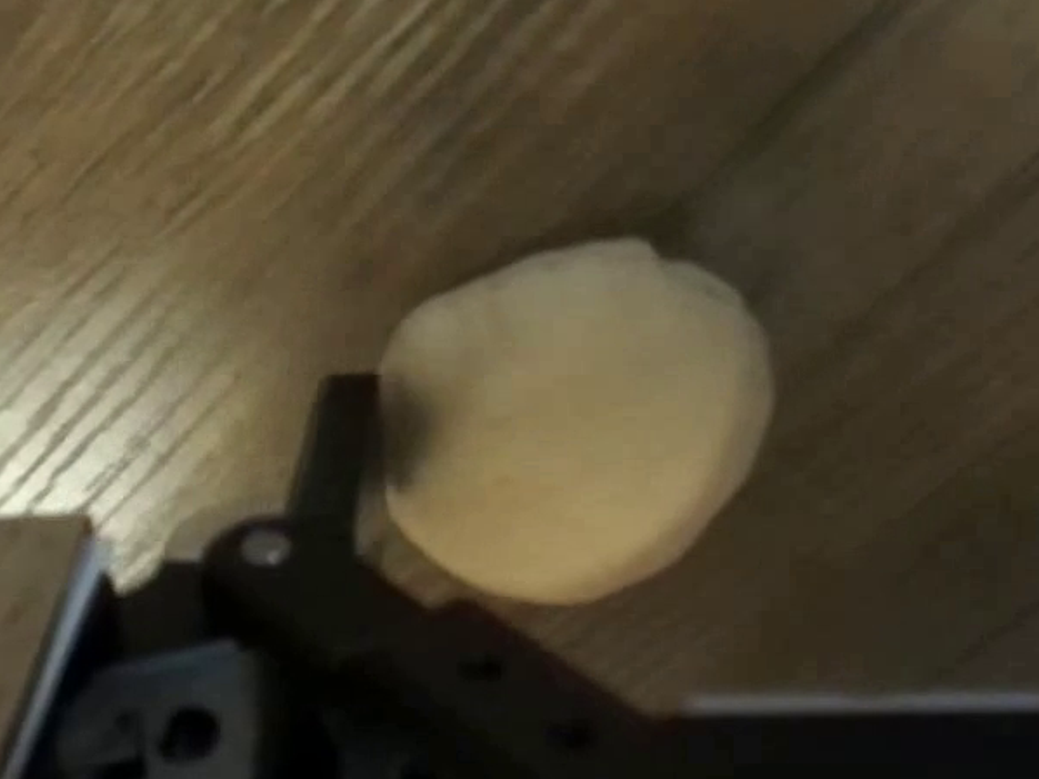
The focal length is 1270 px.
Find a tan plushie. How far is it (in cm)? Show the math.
Location: (576, 415)
Edges: (385, 503), (767, 341)
Span in pixels = √((767 − 385)² + (503 − 341)²) = 415 px
True span ≈ 5.2 cm
Distance = focal length × true span / span in pixels = 1270 × 5.2 / 415 = 15.9 cm
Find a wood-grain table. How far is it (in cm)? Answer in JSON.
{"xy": [96, 2], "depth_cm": 15.4}
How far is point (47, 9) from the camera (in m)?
0.155
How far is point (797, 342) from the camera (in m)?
0.180
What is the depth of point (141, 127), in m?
0.162
